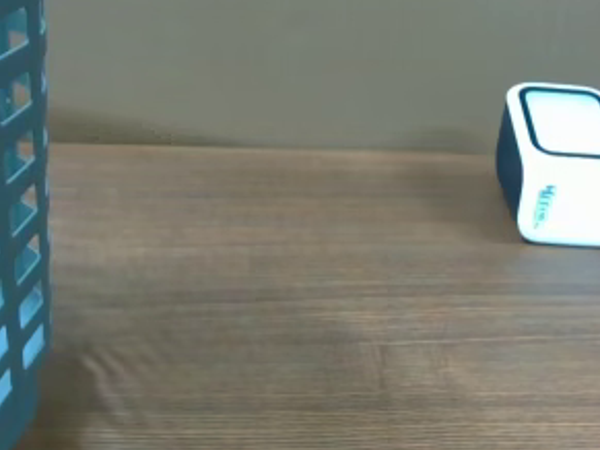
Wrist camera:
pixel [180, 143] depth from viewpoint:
0.622 m
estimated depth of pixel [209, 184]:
0.551 m
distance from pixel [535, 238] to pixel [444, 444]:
0.221 m
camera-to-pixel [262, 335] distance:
0.387 m
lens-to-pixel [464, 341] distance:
0.389 m
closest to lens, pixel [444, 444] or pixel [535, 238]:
Pixel [444, 444]
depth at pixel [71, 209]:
0.506 m
